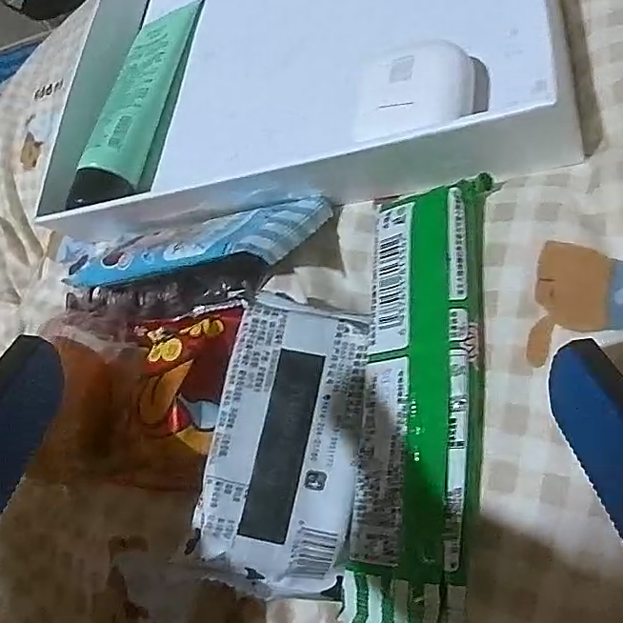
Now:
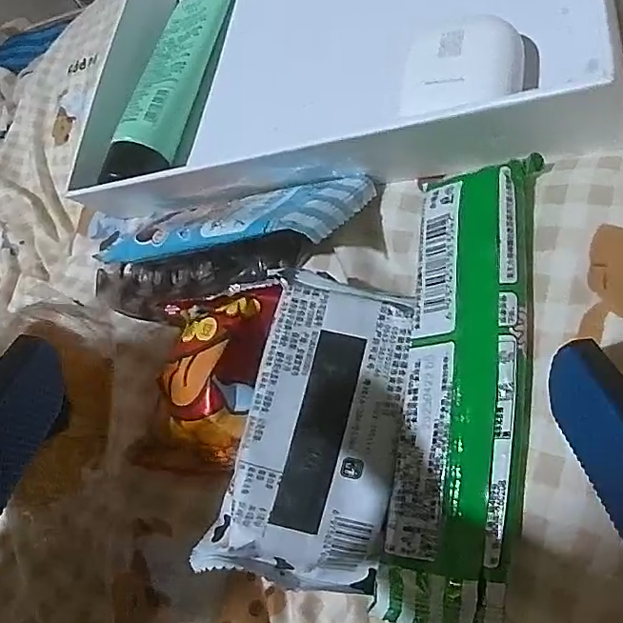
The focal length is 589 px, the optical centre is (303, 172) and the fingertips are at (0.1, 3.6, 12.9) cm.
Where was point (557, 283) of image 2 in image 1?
[506, 298]
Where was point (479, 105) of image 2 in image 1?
[430, 128]
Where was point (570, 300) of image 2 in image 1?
[518, 314]
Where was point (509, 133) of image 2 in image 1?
[458, 155]
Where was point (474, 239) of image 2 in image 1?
[426, 257]
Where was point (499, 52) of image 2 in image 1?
[449, 76]
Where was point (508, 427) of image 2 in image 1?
[462, 437]
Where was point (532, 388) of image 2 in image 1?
[484, 398]
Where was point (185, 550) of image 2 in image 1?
[159, 563]
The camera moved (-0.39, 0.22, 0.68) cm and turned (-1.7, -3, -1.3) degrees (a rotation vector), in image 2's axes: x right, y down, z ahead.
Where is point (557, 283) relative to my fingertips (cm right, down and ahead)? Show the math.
Match in image 1: (506, 298)
Lens distortion: too large to triangulate
Depth ≈ 13.4 cm
Right of the camera ≈ 6.3 cm
Down from the camera ≈ 2.7 cm
Offset = (right, down, depth) − fingertips = (6.3, 2.7, 13.4) − (0.1, 3.6, 12.9) = (6.2, -0.9, 0.5) cm
Is that point where the fingertips would close? no
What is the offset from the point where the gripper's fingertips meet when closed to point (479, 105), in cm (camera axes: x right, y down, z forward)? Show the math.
Match in image 1: (430, 128)
Lens distortion: too large to triangulate
Depth ≈ 15.2 cm
Right of the camera ≈ 4.7 cm
Down from the camera ≈ -1.8 cm
Offset = (right, down, depth) − fingertips = (4.7, -1.8, 15.2) − (0.1, 3.6, 12.9) = (4.6, -5.4, 2.3) cm
Is that point where the fingertips would close? no
